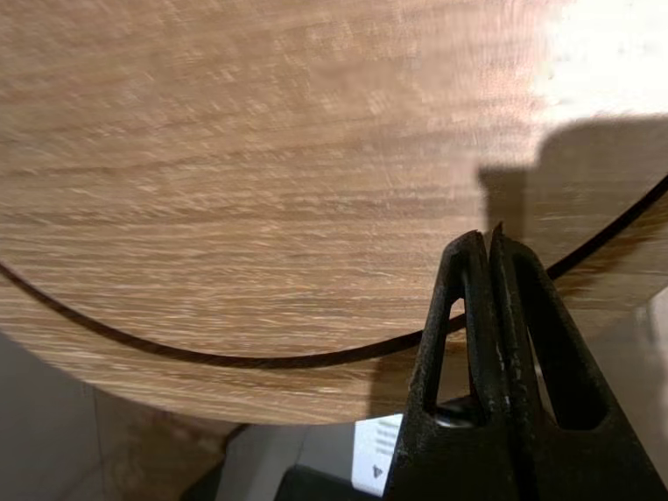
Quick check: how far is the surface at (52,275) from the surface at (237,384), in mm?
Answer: Close to 92mm.
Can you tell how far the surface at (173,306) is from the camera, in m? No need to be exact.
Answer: Maybe 0.20m.
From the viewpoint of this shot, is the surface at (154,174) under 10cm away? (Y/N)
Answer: N
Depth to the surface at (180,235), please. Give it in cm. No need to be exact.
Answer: Close to 19cm.
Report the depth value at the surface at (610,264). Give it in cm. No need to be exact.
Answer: The surface at (610,264) sits about 12cm away.
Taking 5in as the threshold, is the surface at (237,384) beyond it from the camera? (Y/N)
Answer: Y
